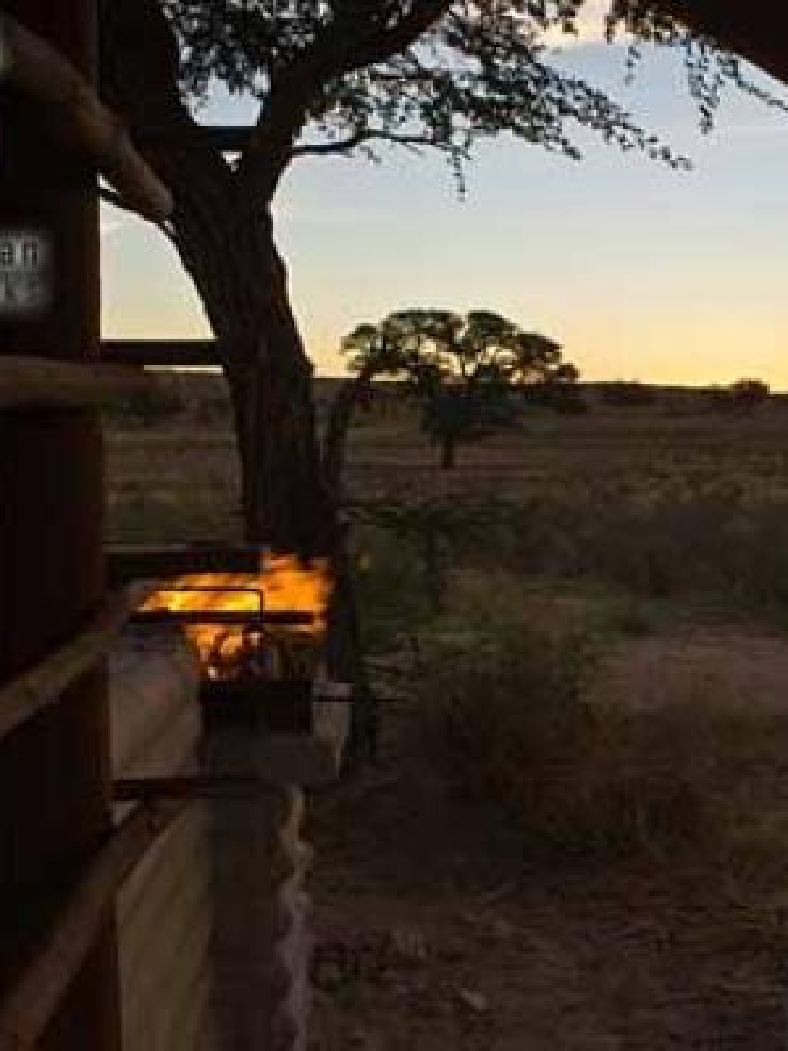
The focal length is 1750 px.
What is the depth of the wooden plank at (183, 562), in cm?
367.2
